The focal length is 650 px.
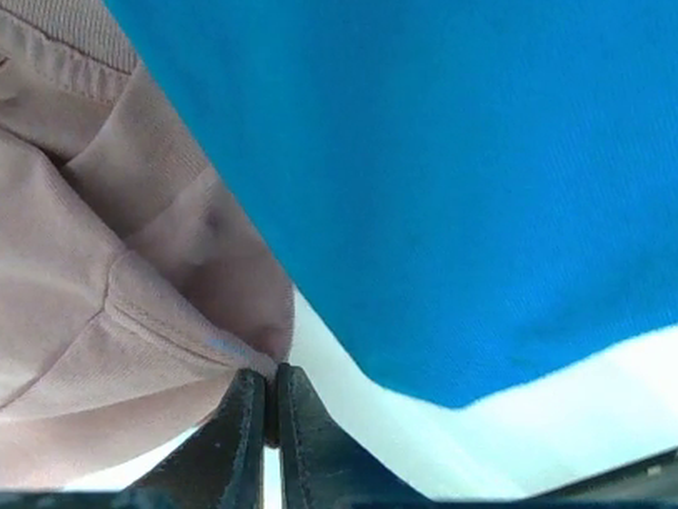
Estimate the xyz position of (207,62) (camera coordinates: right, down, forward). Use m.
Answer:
(-0.023, -0.034, 0.115)

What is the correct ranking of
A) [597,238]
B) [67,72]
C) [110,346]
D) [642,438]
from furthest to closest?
[642,438] → [110,346] → [67,72] → [597,238]

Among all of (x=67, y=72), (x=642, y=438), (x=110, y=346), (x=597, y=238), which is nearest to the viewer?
(x=597, y=238)

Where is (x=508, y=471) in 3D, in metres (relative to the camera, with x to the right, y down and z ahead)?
(0.057, 0.073, 0.224)

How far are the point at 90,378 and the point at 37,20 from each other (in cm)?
8.6

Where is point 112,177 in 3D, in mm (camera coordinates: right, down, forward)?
(-51, -18, 146)

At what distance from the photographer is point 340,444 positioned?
0.095 meters

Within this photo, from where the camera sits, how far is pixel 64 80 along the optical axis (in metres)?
0.136

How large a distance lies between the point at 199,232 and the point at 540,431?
12.8 centimetres

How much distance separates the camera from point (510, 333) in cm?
12.7

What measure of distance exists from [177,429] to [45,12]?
0.108 m

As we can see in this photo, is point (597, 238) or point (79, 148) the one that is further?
point (79, 148)

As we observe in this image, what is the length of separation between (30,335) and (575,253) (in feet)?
0.430

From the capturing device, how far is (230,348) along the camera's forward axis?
0.146 metres

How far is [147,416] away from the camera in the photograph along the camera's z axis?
175 mm

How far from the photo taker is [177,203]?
15.0 cm

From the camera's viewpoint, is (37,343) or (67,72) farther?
(37,343)

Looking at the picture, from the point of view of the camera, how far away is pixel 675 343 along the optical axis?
185 mm

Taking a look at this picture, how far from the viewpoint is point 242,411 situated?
0.108 meters

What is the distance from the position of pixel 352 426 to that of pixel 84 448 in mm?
87

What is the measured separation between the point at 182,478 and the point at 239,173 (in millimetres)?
62

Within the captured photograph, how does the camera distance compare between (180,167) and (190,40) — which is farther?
(180,167)

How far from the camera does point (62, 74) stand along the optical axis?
0.444 feet
